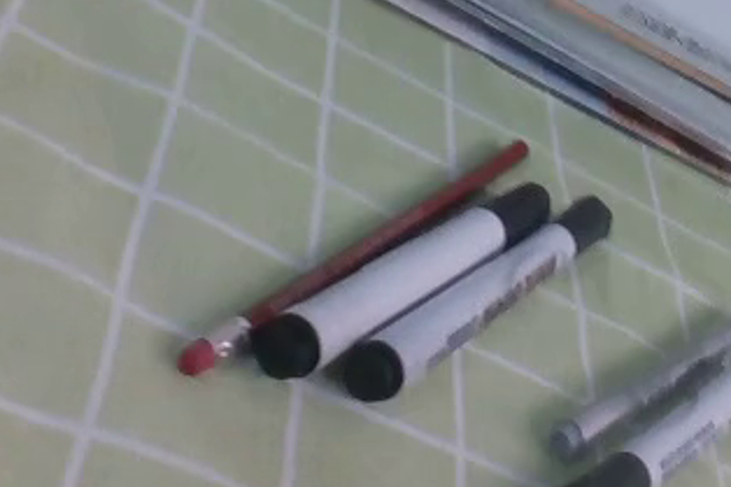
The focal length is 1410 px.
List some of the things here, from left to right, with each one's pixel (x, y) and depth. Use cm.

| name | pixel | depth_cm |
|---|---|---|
| red pencil | [206, 353] | 31.7 |
| black and white marker | [315, 332] | 33.0 |
| black and white marker | [410, 346] | 34.9 |

